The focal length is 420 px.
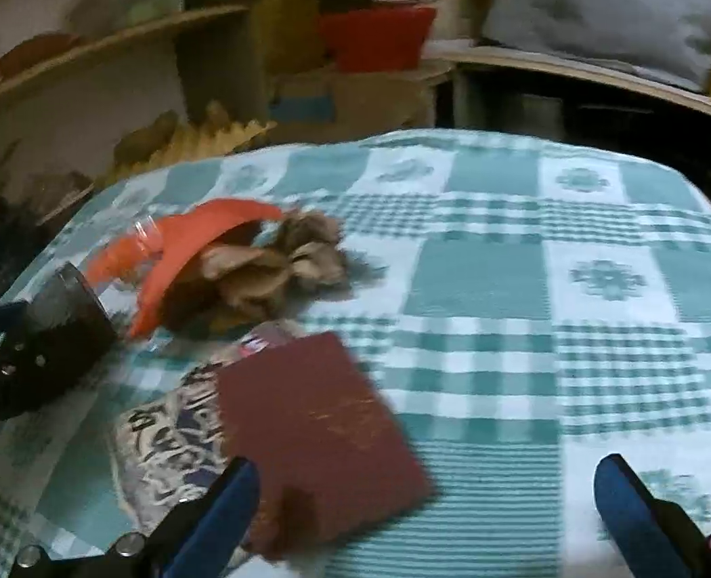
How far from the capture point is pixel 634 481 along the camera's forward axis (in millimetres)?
73

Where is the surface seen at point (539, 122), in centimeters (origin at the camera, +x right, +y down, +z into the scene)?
(35.0, -34.2, 72.7)

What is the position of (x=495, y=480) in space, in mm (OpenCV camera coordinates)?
(50, 70, 135)

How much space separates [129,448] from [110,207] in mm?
386

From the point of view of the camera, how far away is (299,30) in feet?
2.645

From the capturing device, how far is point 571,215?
11.07 inches

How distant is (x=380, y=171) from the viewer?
368 millimetres

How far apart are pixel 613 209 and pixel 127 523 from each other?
14.76 inches

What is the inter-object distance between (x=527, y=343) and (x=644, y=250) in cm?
13.6

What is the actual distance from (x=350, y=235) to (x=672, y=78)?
0.683 meters

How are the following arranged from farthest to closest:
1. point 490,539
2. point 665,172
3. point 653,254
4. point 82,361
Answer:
point 665,172 → point 653,254 → point 82,361 → point 490,539

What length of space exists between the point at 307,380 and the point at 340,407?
0.019 metres

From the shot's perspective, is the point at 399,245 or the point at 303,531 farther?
the point at 399,245

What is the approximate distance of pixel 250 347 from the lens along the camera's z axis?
19.3cm

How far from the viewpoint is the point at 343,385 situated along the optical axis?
0.160 meters

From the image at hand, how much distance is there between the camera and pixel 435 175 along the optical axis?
1.149 feet

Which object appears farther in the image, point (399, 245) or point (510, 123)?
point (510, 123)

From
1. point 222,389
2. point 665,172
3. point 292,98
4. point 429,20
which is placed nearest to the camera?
point 222,389

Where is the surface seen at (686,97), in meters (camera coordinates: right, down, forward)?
(0.492, -0.325, 0.448)

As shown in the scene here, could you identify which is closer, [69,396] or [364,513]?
[364,513]

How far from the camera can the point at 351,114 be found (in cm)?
70.1

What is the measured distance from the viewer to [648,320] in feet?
0.605

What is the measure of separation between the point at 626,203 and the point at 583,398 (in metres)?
0.221
